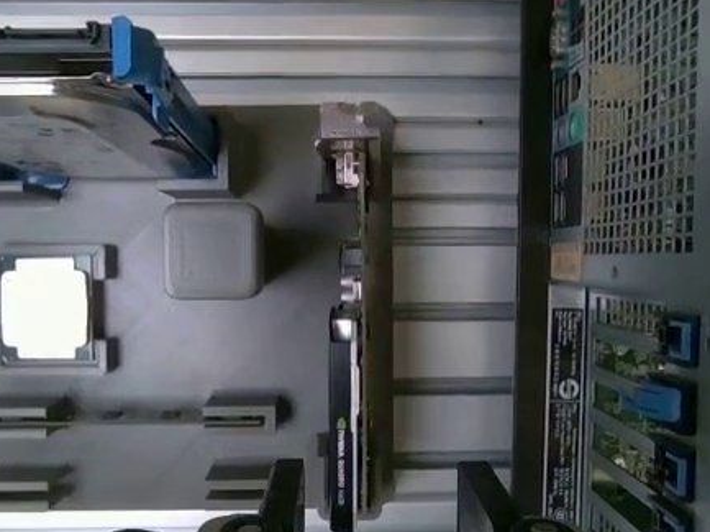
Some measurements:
**Question:** How far is the point at <79, 288> from me, looking through this camera? Report lengths in cm.
**Answer:** 31.2cm

**Question:** How far is the point at <150, 20> from me, looking through this camera? Report lengths in cm.
**Answer:** 33.4cm

**Question:** How far is the point at <220, 22> from me, looking through this camera? Report lengths in cm.
**Answer:** 33.5cm

